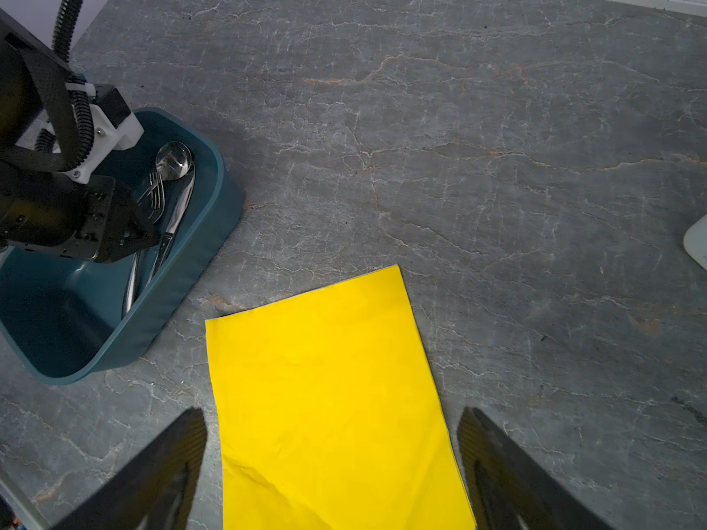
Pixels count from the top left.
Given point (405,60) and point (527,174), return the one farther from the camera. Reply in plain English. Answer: When point (405,60) and point (527,174) are compared by camera distance, the farther is point (405,60).
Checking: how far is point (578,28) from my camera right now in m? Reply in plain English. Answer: From the look of it, point (578,28) is 0.330 metres from the camera.
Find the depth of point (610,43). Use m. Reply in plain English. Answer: Point (610,43) sits 0.321 metres from the camera.
